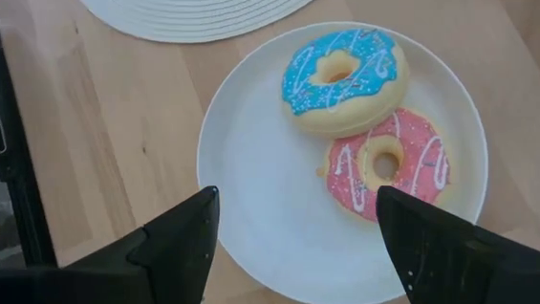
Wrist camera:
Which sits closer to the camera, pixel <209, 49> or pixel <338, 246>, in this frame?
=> pixel <338, 246>
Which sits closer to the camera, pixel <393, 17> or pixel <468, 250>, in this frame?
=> pixel <468, 250>
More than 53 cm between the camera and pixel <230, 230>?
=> nope
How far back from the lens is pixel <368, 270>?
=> about 20.8 cm
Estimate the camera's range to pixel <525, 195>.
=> about 19.7 cm
